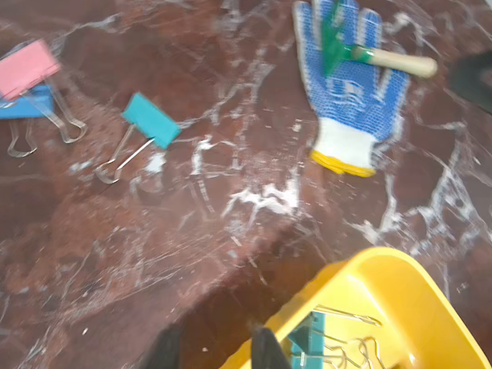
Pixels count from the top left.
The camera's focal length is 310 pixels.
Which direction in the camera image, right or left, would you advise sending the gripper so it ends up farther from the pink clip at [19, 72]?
Right.
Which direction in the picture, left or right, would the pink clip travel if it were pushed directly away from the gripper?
Left.
